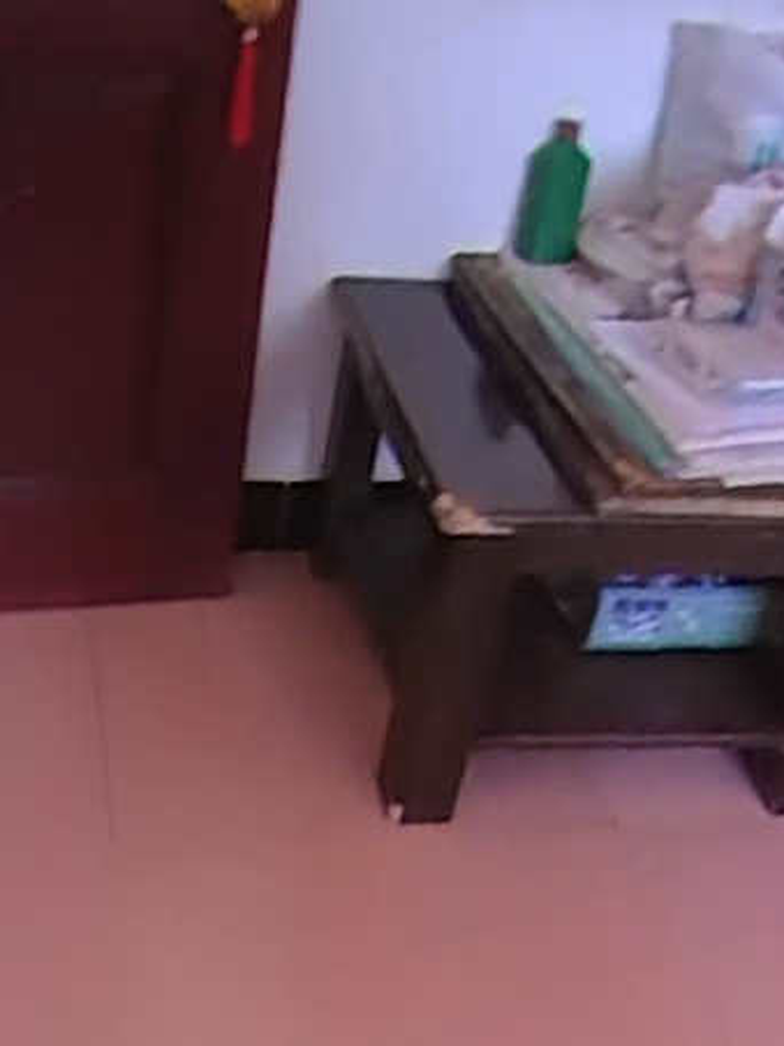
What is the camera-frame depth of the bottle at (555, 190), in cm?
160.3
